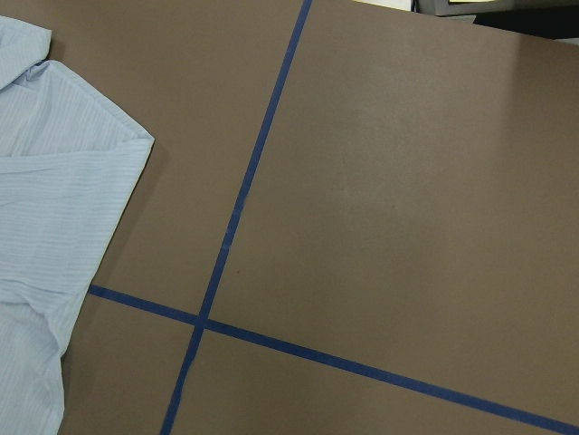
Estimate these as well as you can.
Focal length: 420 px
how far away is the spot at [494, 195] from the camera in this shot

0.432 m

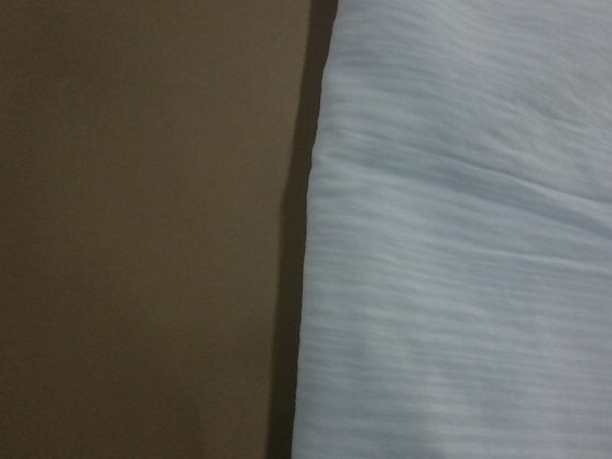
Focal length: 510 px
how far away is the spot at [45, 31] from the camera in this shot

0.175 m

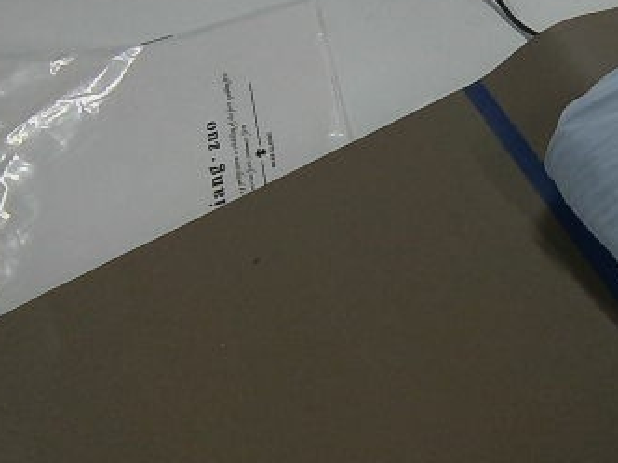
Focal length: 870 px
how far away is the spot at [196, 443] from the camera in this shot

0.370 m

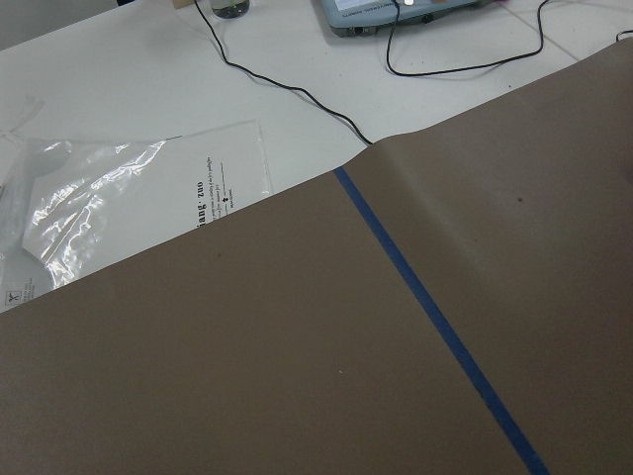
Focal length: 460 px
how far away is the spot at [54, 326] from the camera in this shot

0.391 m

